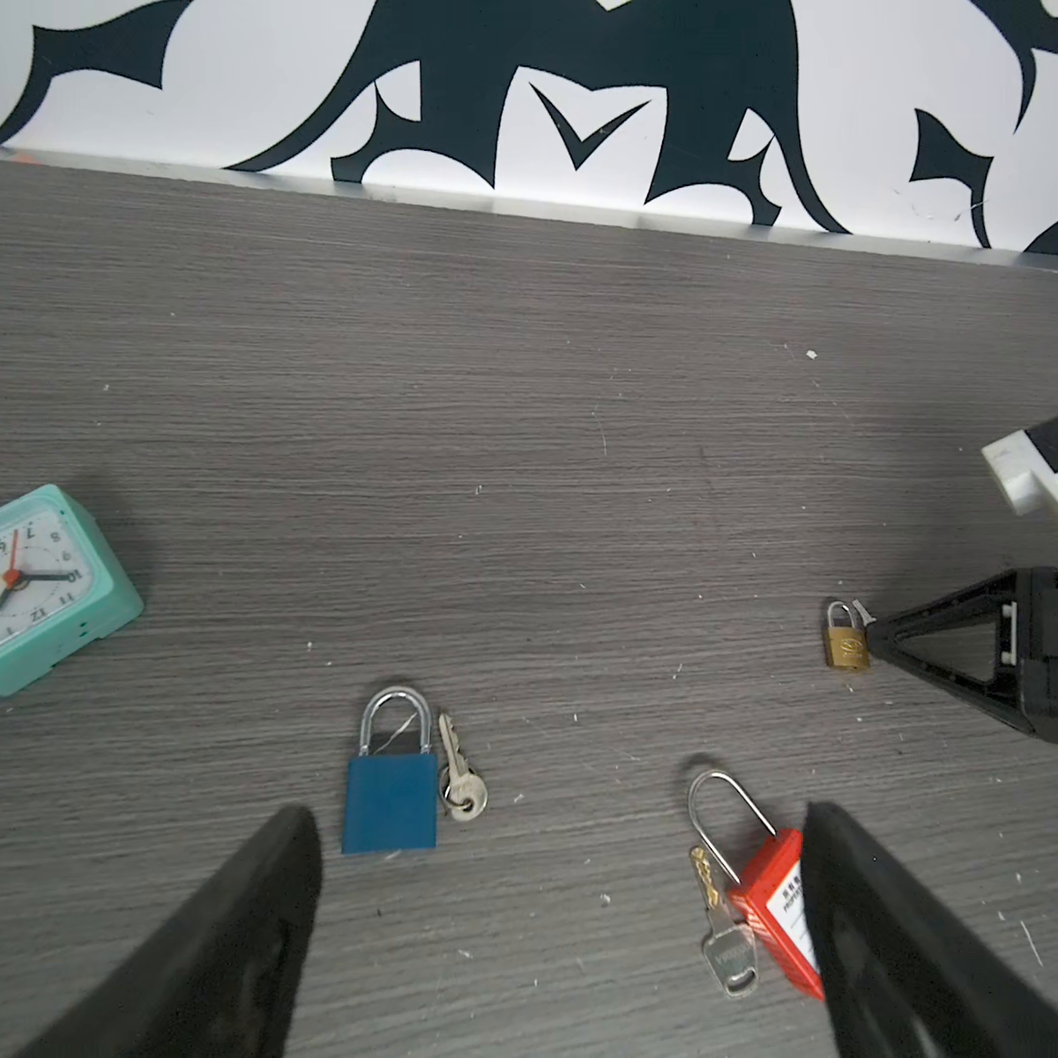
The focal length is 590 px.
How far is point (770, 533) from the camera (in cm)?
35.6
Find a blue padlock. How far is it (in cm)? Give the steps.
Pixel: (393, 784)
Edges: (349, 768), (438, 775)
Apparent size = sqrt((438 - 349)**2 + (775 - 768)**2) = 89 px
Actual size ~ 3.7 cm
Depth = focal length * actual size / apparent size = 590 * 3.7 / 89 = 24.5 cm
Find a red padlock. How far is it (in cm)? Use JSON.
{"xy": [763, 894], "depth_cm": 25.0}
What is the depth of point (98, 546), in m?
0.260
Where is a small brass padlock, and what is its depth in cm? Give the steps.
Pixel: (845, 641)
Edges: (847, 603), (849, 669)
Apparent size = sqrt((849 - 847)**2 + (669 - 603)**2) = 66 px
Actual size ~ 3.7 cm
Depth = focal length * actual size / apparent size = 590 * 3.7 / 66 = 33.1 cm
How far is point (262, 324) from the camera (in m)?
0.356
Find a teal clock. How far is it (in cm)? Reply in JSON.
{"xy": [17, 585], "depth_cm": 24.1}
